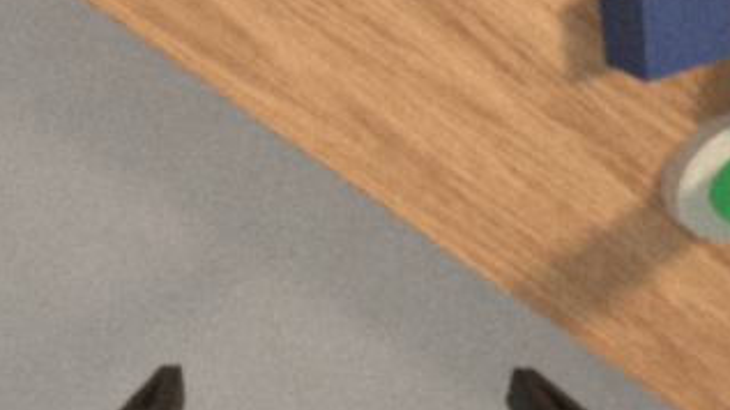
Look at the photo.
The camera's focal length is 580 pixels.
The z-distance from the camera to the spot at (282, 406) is 147.1 cm.
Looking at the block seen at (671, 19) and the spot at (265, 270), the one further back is the spot at (265, 270).
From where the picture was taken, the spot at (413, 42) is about 36.8 cm away.
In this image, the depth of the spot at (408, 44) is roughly 36.8 cm.
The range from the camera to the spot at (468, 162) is 40.8 cm.
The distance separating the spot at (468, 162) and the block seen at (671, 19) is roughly 13.7 cm.
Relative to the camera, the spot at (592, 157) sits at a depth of 41.9 cm.
